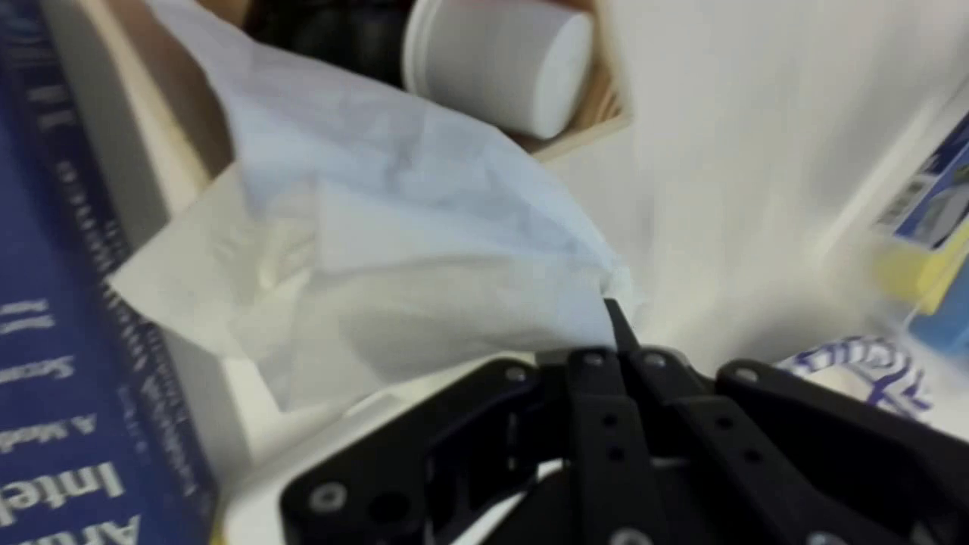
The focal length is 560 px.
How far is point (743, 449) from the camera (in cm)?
9.0
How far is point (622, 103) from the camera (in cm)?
17.2
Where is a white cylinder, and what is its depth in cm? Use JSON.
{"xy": [484, 65], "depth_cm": 16.1}
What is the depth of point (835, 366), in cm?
34.3
